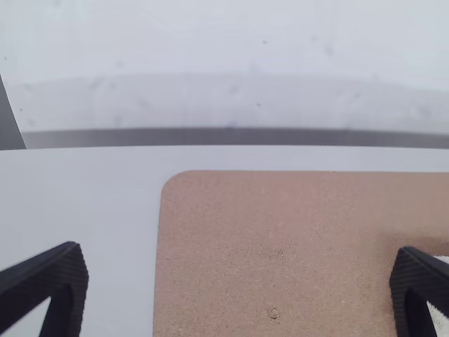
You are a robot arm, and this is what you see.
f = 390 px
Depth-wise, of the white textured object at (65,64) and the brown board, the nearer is the brown board.
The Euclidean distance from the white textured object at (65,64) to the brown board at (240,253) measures 518 mm.
